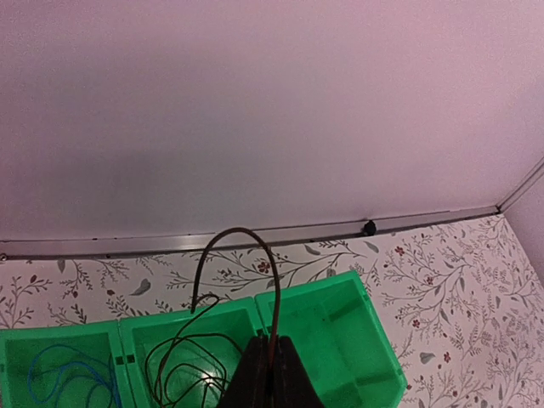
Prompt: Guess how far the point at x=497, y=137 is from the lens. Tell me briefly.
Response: About 0.384 m from the camera.

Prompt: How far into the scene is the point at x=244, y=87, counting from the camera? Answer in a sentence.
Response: The point at x=244, y=87 sits about 0.225 m away.

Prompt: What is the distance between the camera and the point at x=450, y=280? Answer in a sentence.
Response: The depth is 0.436 m.

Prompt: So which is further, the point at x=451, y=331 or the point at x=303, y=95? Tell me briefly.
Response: The point at x=451, y=331, I'd say.

